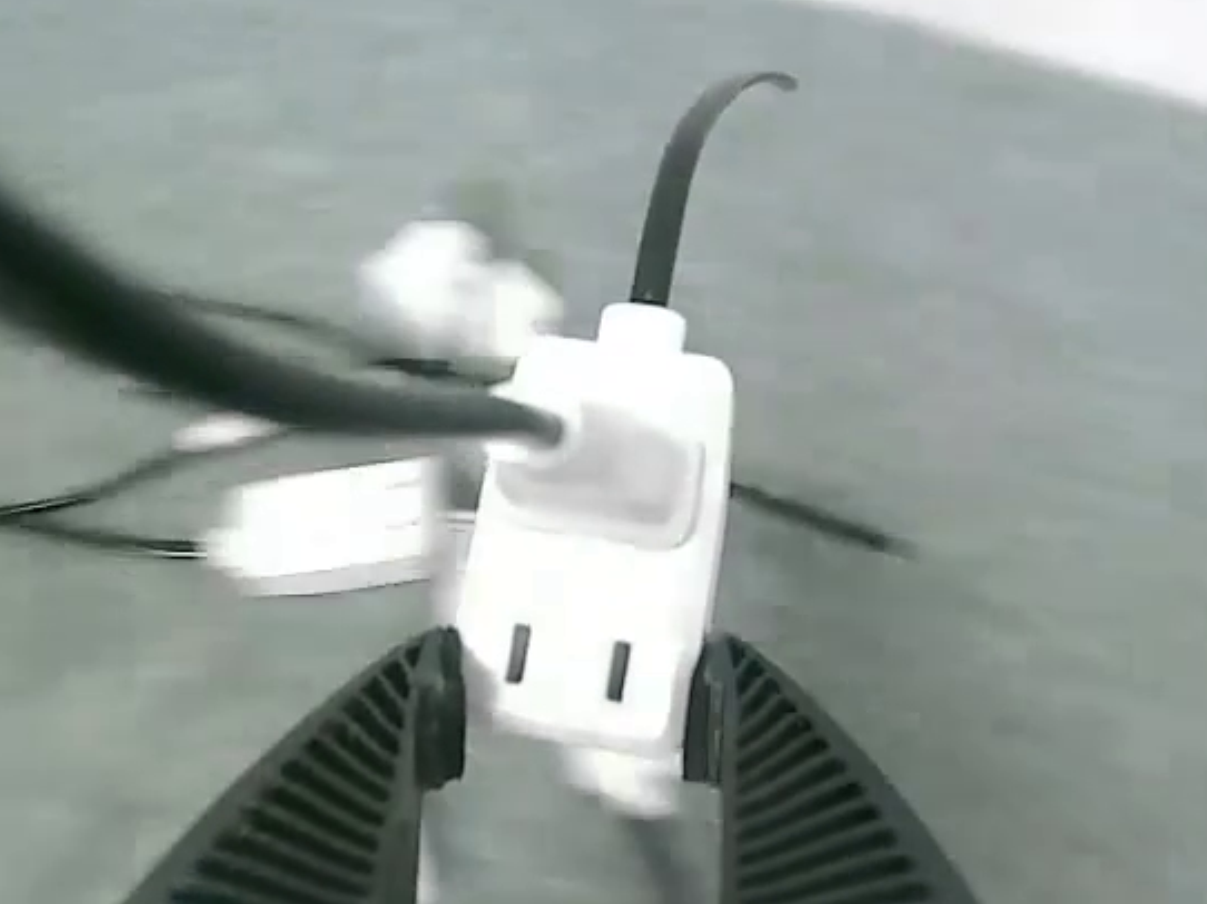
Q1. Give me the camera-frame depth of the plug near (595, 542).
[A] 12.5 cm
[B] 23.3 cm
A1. [A] 12.5 cm

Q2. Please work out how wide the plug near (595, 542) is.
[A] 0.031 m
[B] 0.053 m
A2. [A] 0.031 m

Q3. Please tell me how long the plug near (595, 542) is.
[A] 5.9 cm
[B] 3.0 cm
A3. [A] 5.9 cm

